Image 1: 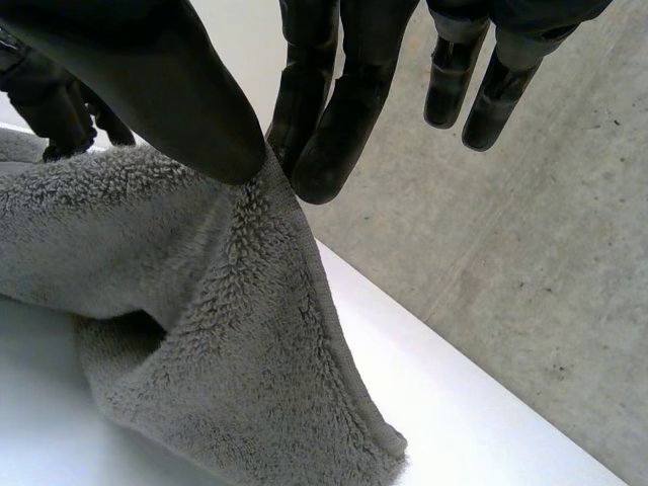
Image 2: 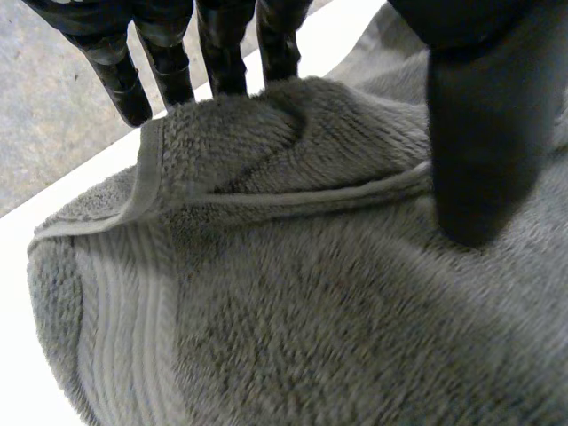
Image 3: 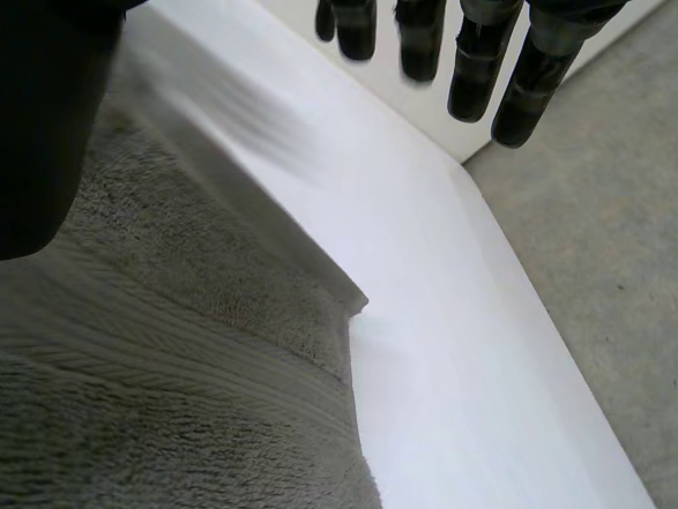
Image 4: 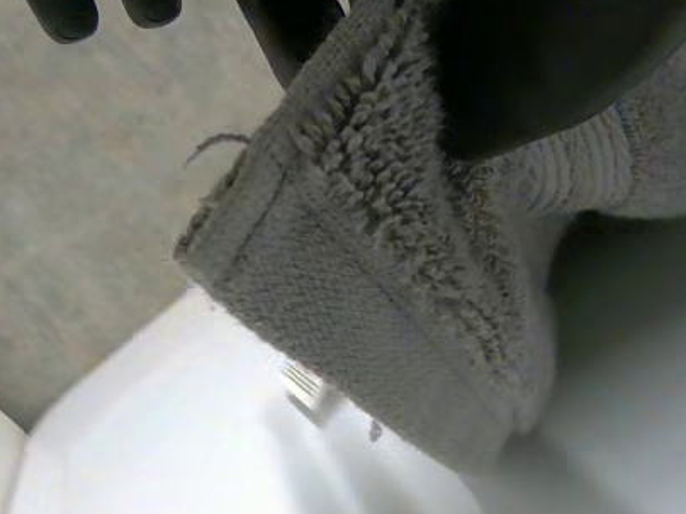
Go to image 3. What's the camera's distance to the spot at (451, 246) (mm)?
523 mm.
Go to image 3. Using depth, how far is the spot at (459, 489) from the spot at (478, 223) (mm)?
477 mm.
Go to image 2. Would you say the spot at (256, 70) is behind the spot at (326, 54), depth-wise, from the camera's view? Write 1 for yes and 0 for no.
1
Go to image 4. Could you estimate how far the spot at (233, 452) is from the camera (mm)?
389 mm.
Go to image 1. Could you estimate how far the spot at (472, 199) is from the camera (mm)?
690 mm.
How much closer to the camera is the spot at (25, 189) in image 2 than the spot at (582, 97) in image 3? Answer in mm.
253 mm.
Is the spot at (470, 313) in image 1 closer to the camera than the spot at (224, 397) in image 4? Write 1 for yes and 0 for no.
0
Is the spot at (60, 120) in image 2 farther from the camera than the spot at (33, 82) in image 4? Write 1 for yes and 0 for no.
0
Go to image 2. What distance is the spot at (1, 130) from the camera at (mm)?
456 mm.
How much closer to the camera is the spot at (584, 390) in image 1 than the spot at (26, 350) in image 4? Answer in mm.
97 mm.
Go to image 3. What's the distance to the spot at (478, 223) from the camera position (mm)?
686 mm.
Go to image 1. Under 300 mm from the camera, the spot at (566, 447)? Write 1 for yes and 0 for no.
0
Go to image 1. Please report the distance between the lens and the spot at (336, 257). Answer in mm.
821 mm.
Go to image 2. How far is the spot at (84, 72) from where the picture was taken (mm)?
481 mm.
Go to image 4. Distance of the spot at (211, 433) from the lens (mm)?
423 mm.
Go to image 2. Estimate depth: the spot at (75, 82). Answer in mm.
480 mm.
